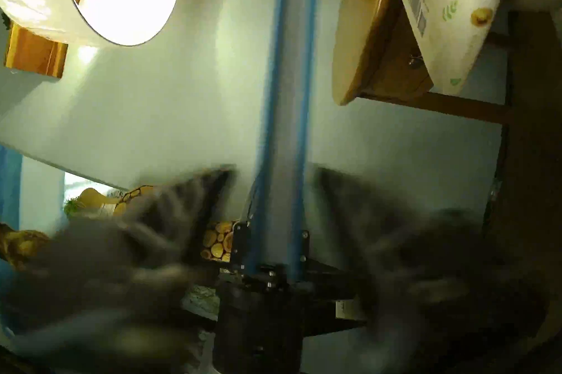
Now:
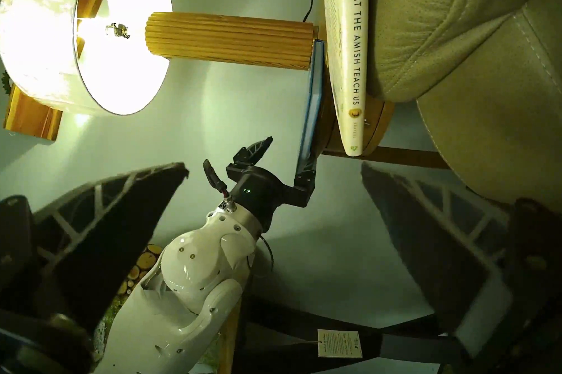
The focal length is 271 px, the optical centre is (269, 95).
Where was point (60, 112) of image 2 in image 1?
[64, 46]
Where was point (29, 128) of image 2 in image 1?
[32, 65]
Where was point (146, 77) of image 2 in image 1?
[154, 3]
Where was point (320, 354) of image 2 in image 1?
[338, 316]
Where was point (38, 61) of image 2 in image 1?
out of view
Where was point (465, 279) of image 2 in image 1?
on the gripper
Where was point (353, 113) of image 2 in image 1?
[478, 17]
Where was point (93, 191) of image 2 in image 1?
on the gripper
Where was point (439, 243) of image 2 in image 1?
on the gripper
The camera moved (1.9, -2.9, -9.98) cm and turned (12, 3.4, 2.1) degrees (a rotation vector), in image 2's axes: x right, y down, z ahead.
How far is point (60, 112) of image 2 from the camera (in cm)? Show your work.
Match in image 1: (64, 46)
Lens distortion: too large to triangulate
Depth by eye ≈ 101.3 cm
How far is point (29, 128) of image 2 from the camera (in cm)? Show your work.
Match in image 1: (32, 65)
Lens distortion: too large to triangulate
Depth by eye ≈ 90.4 cm
